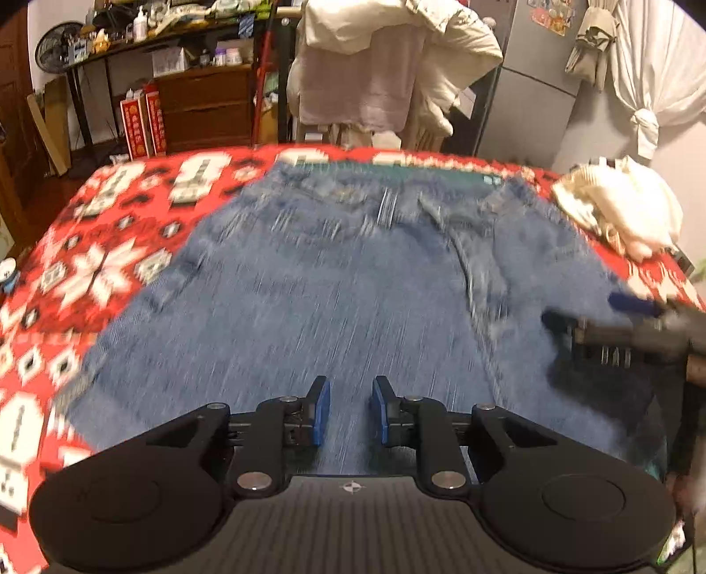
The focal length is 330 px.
How far is pixel (x=494, y=437) from me, looking through this camera? 0.074 meters
Depth estimate for pixel (x=283, y=88), please. 1.249 meters
Next: pixel (x=559, y=350) or pixel (x=397, y=420), which is closer to the camera? pixel (x=397, y=420)
Between pixel (x=549, y=332) and pixel (x=257, y=50), which is nearer the lens? pixel (x=549, y=332)
